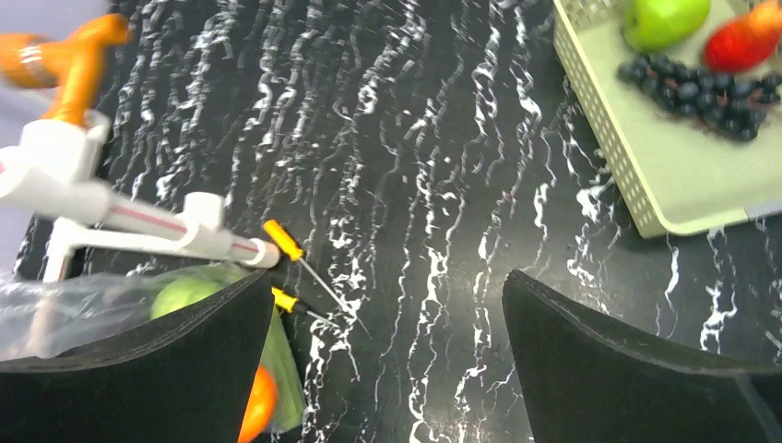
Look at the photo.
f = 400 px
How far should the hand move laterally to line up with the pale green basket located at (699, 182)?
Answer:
Right: 34 centimeters.
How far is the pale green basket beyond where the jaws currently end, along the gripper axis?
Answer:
22 centimeters.
